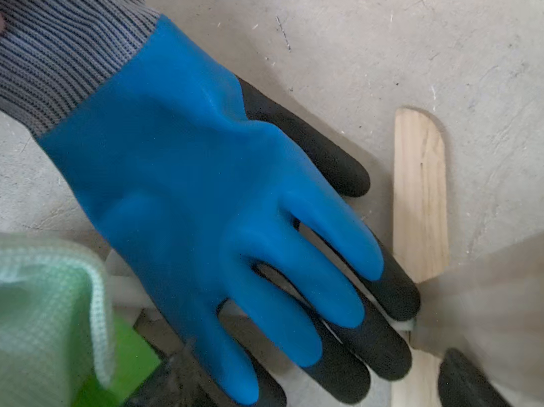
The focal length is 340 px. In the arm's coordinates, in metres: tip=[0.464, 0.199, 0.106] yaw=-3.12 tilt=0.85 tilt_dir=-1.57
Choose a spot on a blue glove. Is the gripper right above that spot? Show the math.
Blue glove: pixel (166, 139)
Spot straight below the gripper: (313, 356)
Gap right in the picture ≈ -0.064 m
Gap up in the picture ≈ 0.080 m
Picture right, in the arm's axes = (cos(yaw), sin(yaw)) = (cos(-3.12), sin(-3.12)) = (-1.000, -0.022)
Picture up, in the arm's axes = (-sin(yaw), cos(yaw)) = (0.022, -1.000)
Move = gap right · picture right + gap up · picture up = -0.064 · (-1.000, -0.022) + 0.080 · (0.022, -1.000) = (0.066, -0.079) m
New position = tip + move = (0.464, 0.199) + (0.066, -0.079) = (0.530, 0.120) m
Distance to move = √(0.066² + (-0.079)²) = 0.103 m
Lined up (within 0.02 m)? 0.103 ≥ 0.02, so no
